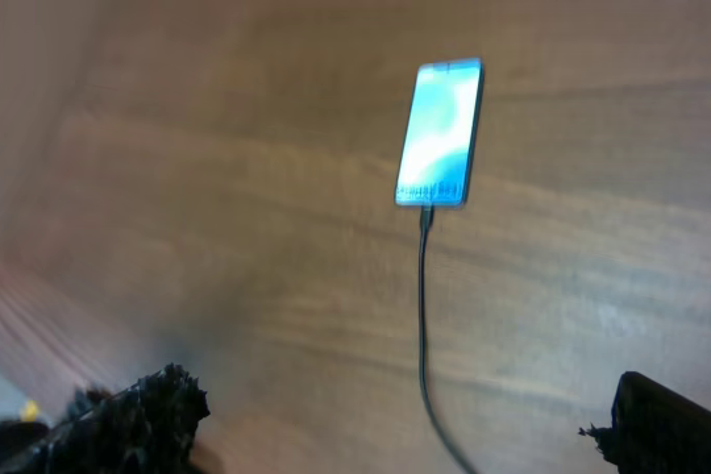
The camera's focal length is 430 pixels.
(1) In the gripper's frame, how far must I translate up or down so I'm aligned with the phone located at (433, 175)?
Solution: down by 5.1 cm
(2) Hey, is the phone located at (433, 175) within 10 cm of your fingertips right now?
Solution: no
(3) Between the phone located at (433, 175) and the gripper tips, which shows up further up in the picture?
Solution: the phone located at (433, 175)
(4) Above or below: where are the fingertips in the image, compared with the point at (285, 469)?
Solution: above
